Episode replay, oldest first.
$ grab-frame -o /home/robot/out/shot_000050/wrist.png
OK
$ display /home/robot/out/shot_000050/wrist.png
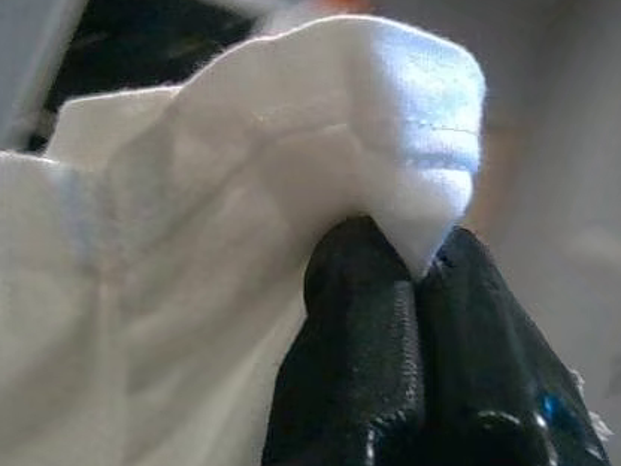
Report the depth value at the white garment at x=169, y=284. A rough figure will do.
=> 105 millimetres
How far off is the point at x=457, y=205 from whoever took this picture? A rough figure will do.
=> 76 millimetres
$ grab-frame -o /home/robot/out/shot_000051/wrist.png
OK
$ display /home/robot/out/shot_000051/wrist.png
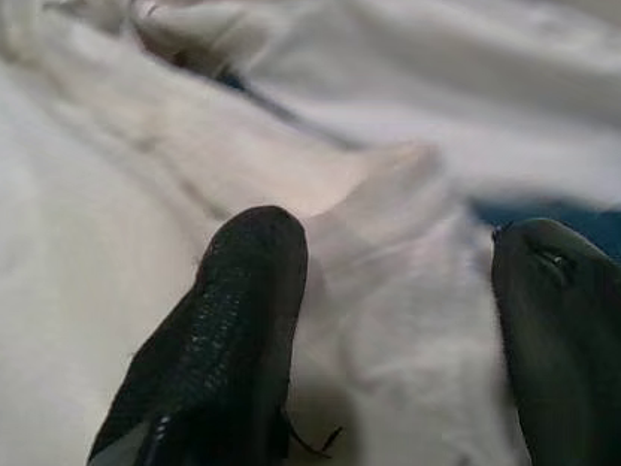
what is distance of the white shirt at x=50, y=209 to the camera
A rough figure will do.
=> 134 millimetres
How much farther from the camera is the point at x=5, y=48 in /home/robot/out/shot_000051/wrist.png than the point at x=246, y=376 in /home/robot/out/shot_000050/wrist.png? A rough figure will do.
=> 92 millimetres
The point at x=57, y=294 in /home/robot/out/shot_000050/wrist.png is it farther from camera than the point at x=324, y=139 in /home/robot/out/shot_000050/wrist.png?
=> Yes
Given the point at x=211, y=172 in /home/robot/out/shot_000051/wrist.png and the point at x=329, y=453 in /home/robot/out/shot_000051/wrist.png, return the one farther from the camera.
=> The point at x=211, y=172 in /home/robot/out/shot_000051/wrist.png
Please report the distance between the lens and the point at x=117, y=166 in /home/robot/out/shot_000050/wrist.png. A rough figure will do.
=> 110 millimetres
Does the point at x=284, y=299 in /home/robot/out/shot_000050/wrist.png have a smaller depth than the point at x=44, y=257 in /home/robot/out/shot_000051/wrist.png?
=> Yes
